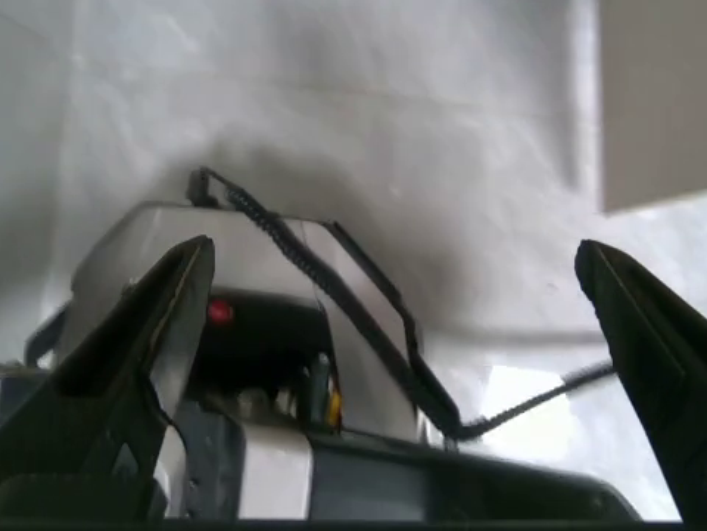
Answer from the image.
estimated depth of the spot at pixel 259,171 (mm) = 809
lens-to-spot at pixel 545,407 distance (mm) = 746
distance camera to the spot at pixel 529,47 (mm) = 721
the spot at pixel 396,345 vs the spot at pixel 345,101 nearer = spot at pixel 396,345
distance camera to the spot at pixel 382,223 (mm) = 769
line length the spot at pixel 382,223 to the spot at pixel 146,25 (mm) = 543
